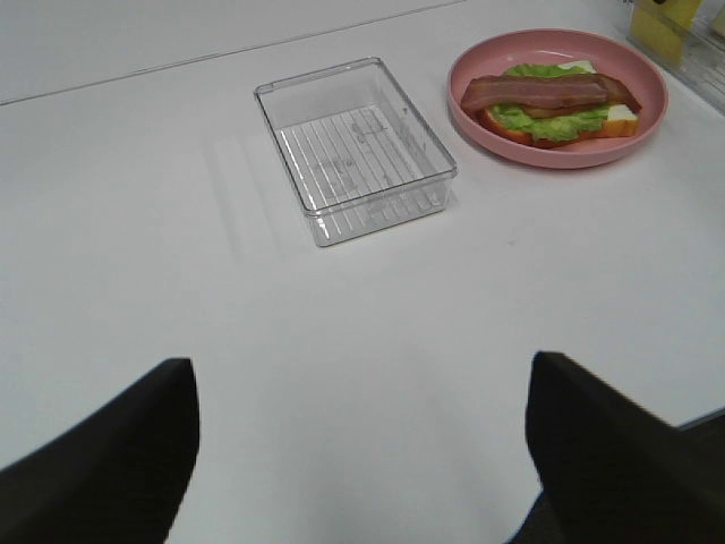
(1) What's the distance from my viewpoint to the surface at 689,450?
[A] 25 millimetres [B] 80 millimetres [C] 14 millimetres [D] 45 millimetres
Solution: B
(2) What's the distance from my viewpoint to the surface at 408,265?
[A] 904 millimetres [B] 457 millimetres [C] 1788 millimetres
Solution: B
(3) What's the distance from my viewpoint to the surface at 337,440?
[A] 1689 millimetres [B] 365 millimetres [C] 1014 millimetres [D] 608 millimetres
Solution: B
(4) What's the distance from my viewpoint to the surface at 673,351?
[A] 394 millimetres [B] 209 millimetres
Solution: A
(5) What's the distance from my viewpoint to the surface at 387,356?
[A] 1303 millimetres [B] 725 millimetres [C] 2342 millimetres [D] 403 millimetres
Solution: D
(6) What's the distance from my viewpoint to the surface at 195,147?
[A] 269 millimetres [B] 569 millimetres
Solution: B
